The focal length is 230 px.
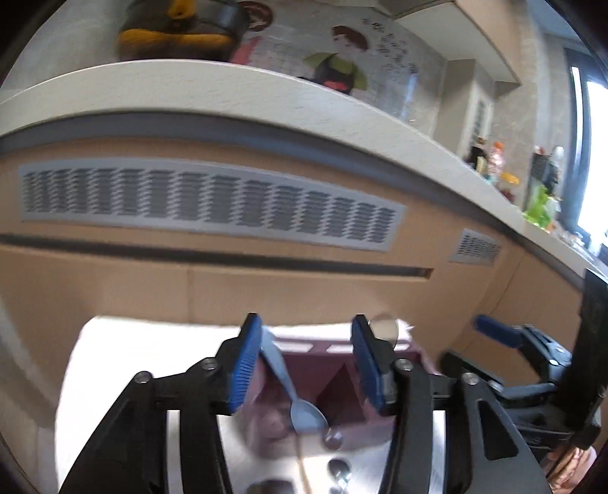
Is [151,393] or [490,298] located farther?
[490,298]

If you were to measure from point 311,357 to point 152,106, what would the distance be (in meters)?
0.27

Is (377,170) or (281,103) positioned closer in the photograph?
(281,103)

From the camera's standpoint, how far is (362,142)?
0.759 ft

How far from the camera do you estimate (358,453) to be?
0.604 ft

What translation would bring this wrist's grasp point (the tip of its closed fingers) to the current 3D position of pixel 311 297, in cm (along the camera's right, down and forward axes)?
(1.0, 2.6, 21.8)

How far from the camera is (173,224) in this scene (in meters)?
0.23

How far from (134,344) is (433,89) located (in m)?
1.32

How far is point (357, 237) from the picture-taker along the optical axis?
31.9 centimetres

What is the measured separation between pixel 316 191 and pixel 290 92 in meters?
0.12

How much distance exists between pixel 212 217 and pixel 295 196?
97mm

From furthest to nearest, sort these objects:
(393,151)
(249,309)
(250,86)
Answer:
(249,309) > (393,151) > (250,86)

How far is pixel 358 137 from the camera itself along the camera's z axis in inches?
8.91

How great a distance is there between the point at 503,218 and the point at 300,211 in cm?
49.4

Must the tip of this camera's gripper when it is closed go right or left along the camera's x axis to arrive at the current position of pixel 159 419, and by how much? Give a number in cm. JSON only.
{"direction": "left", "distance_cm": 5.3}

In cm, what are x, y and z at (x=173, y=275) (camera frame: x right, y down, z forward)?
(-16.7, 2.3, 26.3)

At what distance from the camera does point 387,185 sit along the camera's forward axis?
296 mm

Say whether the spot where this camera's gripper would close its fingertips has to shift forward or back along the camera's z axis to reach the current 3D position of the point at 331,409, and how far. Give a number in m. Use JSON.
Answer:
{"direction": "forward", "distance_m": 0.064}

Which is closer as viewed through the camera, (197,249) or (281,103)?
(281,103)

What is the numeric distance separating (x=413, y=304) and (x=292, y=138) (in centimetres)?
40.4

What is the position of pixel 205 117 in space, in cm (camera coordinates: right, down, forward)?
(-10.0, -14.1, 19.1)

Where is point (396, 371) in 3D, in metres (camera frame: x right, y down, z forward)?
(0.036, 0.044, 0.078)

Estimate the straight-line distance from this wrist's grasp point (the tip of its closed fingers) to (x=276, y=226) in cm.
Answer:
16.4

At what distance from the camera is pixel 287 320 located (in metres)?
0.36

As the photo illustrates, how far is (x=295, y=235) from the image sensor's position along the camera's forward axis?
0.29 m

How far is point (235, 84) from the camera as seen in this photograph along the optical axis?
0.540 ft

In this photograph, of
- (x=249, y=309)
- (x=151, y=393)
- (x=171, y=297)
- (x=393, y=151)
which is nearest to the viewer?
(x=151, y=393)
